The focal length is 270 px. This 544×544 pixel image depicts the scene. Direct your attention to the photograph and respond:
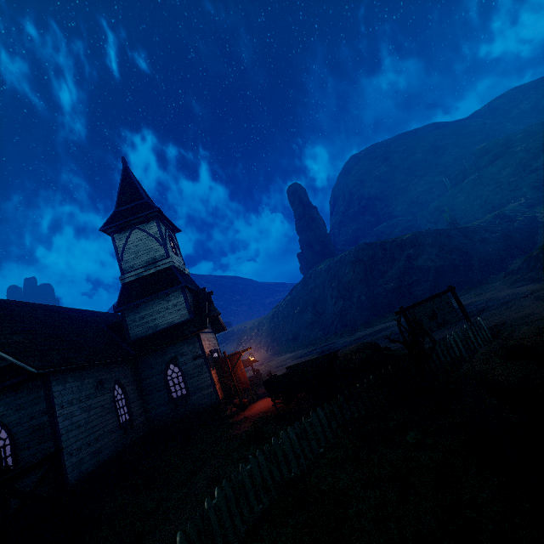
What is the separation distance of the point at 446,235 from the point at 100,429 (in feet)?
145

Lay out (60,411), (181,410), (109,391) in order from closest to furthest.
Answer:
(60,411) → (109,391) → (181,410)

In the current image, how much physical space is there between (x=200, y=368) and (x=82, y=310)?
37.6 feet

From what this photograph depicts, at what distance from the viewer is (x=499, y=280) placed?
27.1 metres

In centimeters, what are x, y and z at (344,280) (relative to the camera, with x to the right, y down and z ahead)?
(1242, 138, 4647)

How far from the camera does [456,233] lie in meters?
39.3

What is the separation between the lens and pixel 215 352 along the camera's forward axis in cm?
1836

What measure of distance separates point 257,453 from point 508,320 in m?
12.8

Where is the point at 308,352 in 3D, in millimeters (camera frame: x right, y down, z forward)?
(4275, 9505, 32188)

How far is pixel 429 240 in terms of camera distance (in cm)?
3809

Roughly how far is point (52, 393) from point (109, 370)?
11.7 feet

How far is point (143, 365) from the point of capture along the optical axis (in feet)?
51.3

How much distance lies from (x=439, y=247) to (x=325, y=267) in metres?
25.5

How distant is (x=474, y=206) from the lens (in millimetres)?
57938

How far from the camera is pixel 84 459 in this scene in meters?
10.1

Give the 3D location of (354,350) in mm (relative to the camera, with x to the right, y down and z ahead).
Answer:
(2822, 2705, 9359)

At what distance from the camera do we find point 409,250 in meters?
38.4

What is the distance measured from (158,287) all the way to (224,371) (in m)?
6.54

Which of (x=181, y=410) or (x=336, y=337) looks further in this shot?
(x=336, y=337)

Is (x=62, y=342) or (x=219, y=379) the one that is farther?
(x=219, y=379)

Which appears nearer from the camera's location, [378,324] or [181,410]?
[181,410]

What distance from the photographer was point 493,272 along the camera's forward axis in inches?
1199

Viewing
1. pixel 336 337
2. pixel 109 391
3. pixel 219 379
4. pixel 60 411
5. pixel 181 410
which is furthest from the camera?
pixel 336 337
